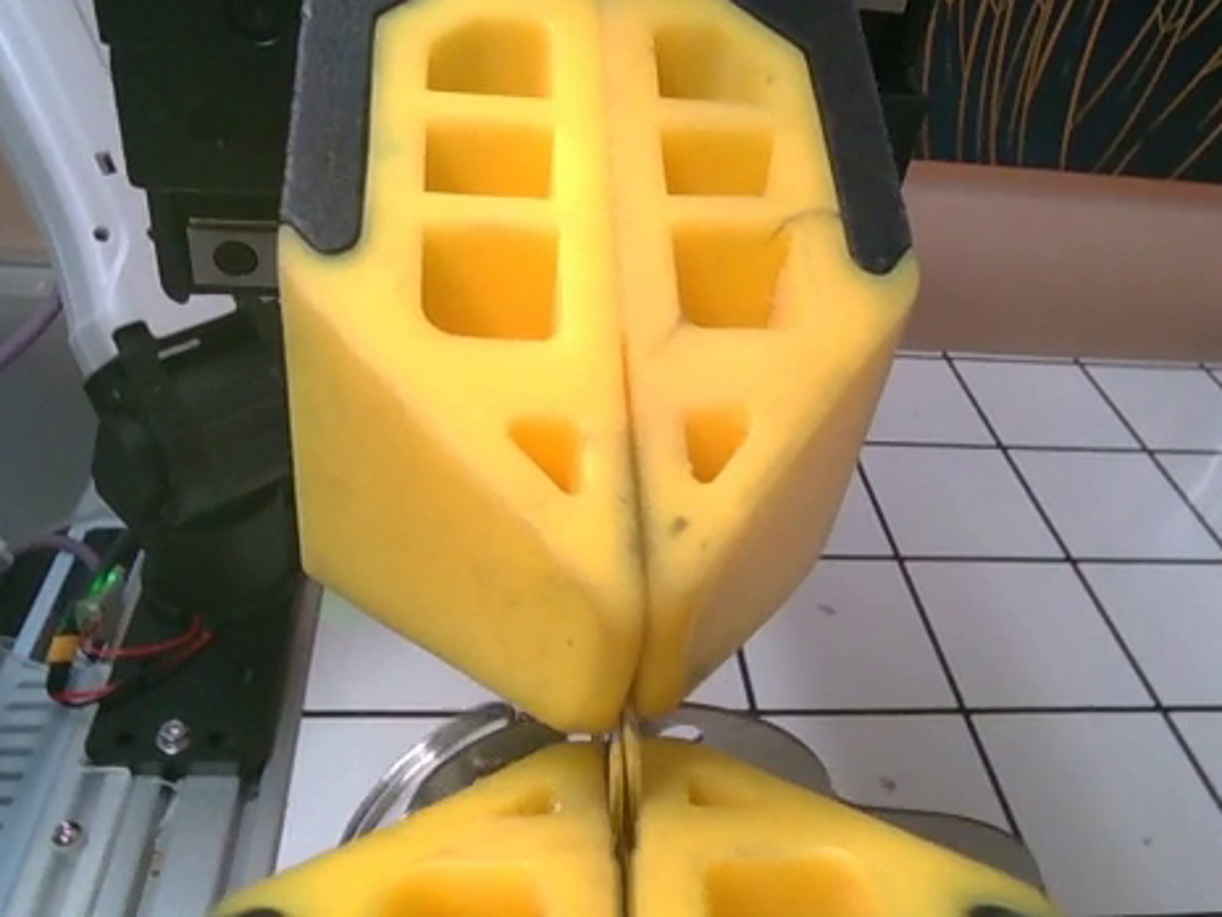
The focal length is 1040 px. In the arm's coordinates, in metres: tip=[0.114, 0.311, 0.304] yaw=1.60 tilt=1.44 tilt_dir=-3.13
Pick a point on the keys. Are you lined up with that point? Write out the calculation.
Keys: pixel (618, 776)
Spot straight below the gripper: (621, 801)
Gap right in the image ~ -0.001 m
Gap up in the image ~ -0.006 m, ignoring height (the point only appears above the landing spot because of the viewpoint)
Image right, in the arm's axes = (cos(yaw), sin(yaw)) = (cos(1.60), sin(1.60)) = (-0.029, 1.000)
Image up, in the arm's axes = (-sin(yaw), cos(yaw)) = (-1.000, -0.029)
Move = gap right * image right + gap up * image up = -0.001 * (-0.029, 1.000) + (-0.006) * (-1.000, -0.029) = (0.006, -0.001) m
Goal = tip + move = (0.114, 0.311) + (0.006, -0.001) = (0.120, 0.310) m
Distance to move = sqrt(0.006**2 + (-0.001)**2) = 0.006 m
Lined up (within 0.02 m)? 0.006 < 0.02, so yes
